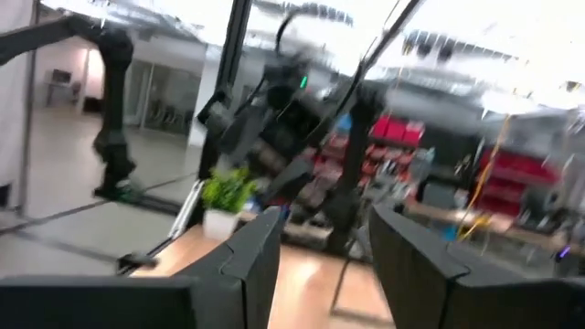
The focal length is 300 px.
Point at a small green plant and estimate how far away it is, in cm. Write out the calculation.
Location: (228, 190)
Edges: (205, 184), (252, 193)
Span in the image = sqrt((252 - 205)**2 + (193 - 184)**2) = 48 px
Physical span ~ 10.7 cm
Depth = focal length * physical span / span in the image = 300 * 10.7 / 48 = 66.9 cm
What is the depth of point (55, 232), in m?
2.088
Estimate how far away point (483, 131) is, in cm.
419.9
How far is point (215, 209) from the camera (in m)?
0.659
